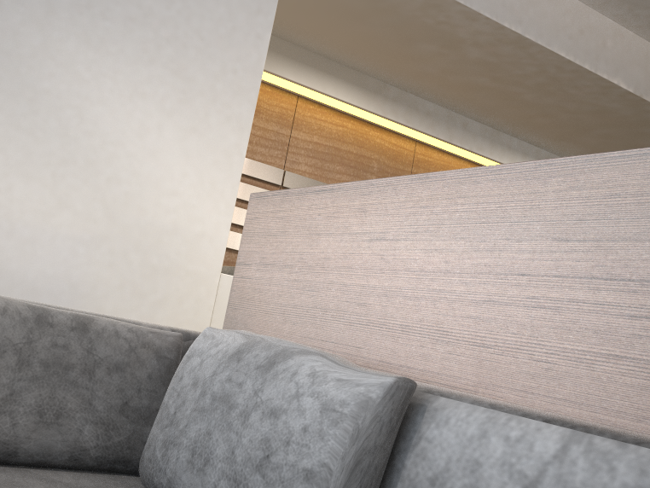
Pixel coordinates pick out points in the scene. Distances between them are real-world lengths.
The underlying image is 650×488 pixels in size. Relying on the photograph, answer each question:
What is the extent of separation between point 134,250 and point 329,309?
39.6 inches

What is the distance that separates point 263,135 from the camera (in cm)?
413

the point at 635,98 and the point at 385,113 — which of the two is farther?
the point at 385,113

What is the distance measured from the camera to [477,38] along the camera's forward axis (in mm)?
3550

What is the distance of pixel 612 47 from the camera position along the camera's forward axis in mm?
3794

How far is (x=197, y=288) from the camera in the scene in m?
2.52

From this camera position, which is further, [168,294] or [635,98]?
[635,98]

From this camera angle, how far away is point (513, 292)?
1.22 metres

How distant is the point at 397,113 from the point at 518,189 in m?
3.25

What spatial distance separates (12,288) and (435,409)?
154 centimetres

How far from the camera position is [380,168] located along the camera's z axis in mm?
4590

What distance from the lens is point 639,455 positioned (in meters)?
0.84

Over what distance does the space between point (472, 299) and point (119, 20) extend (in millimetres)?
1627

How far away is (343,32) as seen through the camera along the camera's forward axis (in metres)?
3.75

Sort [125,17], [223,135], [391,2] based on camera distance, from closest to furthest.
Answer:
[125,17]
[223,135]
[391,2]

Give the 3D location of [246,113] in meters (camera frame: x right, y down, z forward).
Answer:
(-0.28, -0.46, 2.62)

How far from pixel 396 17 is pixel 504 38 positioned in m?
0.52

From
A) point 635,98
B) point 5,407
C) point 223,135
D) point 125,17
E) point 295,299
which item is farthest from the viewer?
point 635,98

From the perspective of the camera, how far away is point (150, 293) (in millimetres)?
2431

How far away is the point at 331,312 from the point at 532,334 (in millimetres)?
532

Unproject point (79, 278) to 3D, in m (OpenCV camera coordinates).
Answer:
(-0.75, 0.11, 2.30)

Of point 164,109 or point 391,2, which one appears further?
point 391,2

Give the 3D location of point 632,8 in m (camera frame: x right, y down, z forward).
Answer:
(1.51, -1.15, 3.65)
